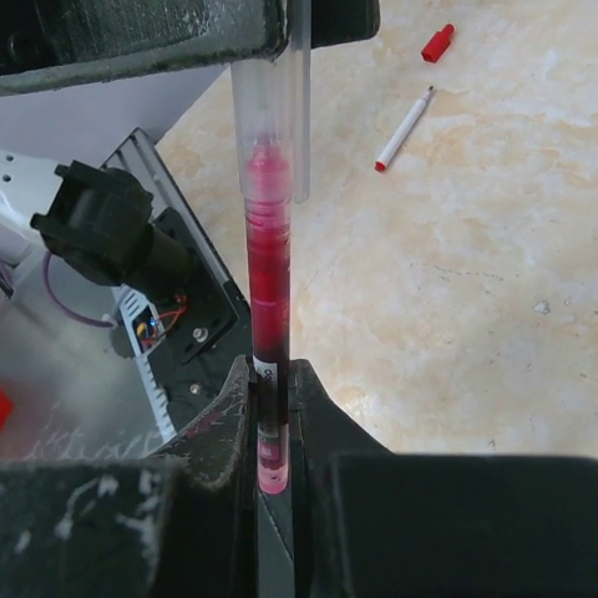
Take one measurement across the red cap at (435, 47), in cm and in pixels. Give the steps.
Real size ~ 3.8 cm
Edges: (425, 60), (453, 26)
Size in the image = sqrt((453 - 425)**2 + (60 - 26)**2) = 44 px
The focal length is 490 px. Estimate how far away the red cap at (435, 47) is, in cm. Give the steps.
Distance = focal length * real size / size in the image = 490 * 3.8 / 44 = 42.3 cm
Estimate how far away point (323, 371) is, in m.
0.373
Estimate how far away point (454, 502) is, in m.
0.033
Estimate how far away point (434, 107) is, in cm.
41.3
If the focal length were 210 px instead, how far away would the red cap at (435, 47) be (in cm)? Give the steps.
Distance = focal length * real size / size in the image = 210 * 3.8 / 44 = 18.1 cm
